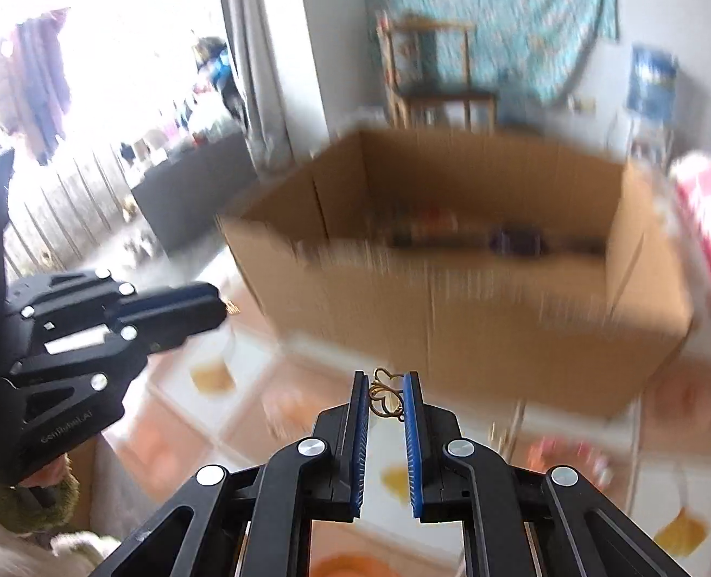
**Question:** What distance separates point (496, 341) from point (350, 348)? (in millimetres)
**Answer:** 113 mm

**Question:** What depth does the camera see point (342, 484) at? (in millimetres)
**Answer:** 67 mm

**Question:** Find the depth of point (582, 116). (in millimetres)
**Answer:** 1266 mm

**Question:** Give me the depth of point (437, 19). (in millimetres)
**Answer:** 1308 mm

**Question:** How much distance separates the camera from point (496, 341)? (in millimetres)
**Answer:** 165 mm

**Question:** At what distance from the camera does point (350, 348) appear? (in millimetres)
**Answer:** 245 mm

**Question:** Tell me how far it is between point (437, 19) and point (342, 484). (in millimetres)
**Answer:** 1969 mm

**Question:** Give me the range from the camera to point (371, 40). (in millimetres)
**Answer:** 1532 mm

